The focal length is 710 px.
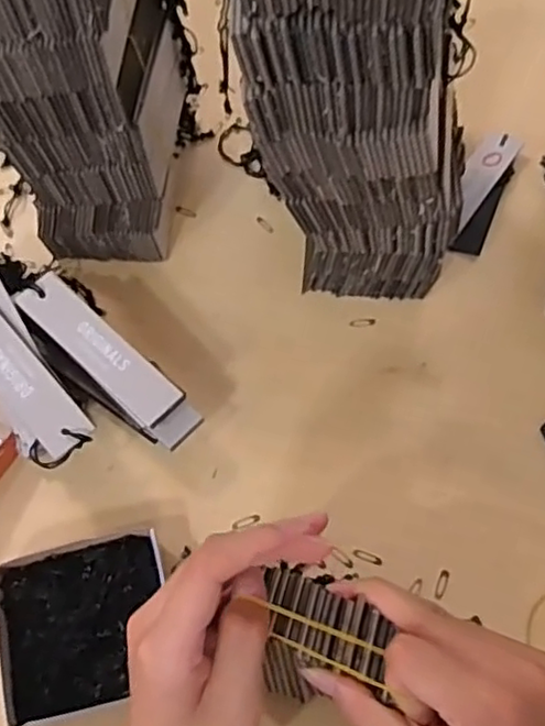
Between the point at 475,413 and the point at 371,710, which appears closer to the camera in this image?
the point at 371,710

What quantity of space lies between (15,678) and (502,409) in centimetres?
36.6

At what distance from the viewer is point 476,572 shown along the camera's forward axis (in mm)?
452

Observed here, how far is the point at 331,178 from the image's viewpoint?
1.401 ft

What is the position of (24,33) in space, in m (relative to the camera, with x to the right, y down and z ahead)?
(-0.139, -0.184, 0.403)

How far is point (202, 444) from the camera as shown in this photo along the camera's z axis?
0.495 meters

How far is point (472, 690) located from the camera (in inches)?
10.71

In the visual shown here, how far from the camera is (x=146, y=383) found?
0.451m

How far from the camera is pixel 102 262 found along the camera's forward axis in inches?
22.51

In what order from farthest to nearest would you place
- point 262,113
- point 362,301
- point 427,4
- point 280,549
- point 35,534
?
point 362,301, point 35,534, point 262,113, point 427,4, point 280,549

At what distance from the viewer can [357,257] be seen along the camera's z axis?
0.515 metres

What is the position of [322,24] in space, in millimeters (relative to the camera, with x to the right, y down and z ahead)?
(21, -152, 335)

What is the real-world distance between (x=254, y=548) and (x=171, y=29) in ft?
1.352

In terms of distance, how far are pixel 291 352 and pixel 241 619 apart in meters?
0.283

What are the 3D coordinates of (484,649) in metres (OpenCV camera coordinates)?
(0.086, 0.117, 0.287)

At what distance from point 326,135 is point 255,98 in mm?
46

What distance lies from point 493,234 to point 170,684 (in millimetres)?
458

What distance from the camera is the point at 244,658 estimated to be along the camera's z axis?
0.910 ft

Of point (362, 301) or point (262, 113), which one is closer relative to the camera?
point (262, 113)

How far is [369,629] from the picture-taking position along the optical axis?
310mm

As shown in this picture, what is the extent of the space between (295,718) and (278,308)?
294 millimetres

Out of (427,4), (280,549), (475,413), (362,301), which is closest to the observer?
(280,549)

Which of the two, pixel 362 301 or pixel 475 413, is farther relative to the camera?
pixel 362 301
